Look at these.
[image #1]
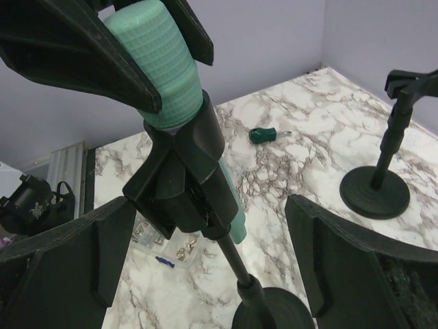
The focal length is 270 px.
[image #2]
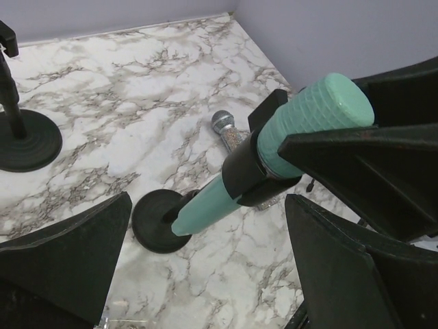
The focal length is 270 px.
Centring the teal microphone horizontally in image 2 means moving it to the left.
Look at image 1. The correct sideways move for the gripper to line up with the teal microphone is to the left.
